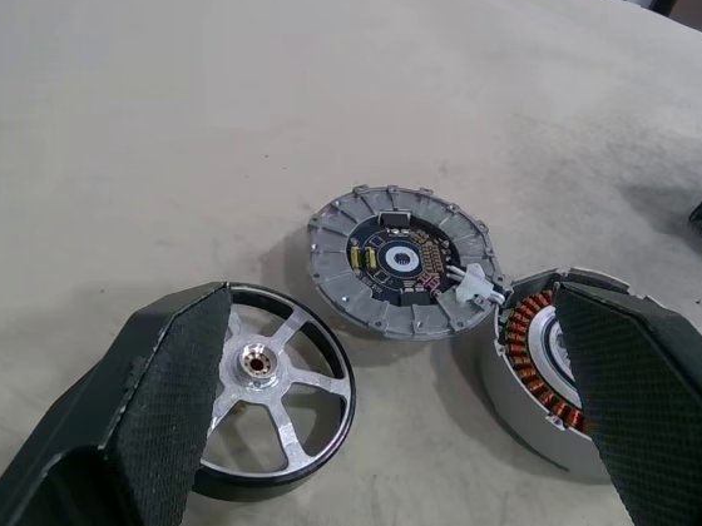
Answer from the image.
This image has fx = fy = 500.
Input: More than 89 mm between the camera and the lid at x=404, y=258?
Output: Yes.
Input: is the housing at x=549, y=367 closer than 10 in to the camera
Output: Yes.
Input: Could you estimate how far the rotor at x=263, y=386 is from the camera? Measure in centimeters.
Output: 17.5 cm.
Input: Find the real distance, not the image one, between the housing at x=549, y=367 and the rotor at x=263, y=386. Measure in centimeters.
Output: 11.2 cm.
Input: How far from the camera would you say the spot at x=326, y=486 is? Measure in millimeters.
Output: 174 mm.
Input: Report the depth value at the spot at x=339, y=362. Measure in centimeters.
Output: 19.6 cm.
